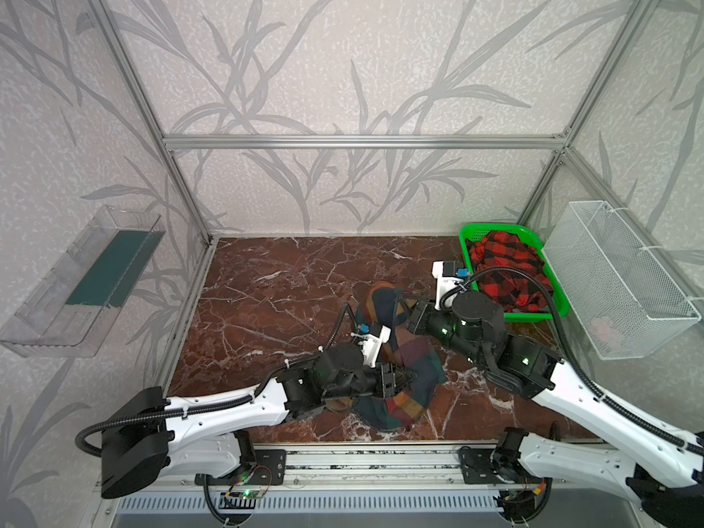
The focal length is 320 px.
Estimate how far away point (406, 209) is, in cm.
120.8
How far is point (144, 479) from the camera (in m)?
0.44
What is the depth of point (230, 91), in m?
0.88
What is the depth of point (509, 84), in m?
0.87
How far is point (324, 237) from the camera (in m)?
1.25
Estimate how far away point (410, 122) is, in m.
0.95
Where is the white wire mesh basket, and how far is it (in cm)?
(615, 303), 80.6 cm
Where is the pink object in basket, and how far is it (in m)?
(603, 327), 0.756 m
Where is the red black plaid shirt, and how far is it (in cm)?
(488, 251), 110.4 cm
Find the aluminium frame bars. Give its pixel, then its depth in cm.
(571, 162), 97.0 cm
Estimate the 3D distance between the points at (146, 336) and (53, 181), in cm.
47.2
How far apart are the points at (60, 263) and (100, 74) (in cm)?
45.6
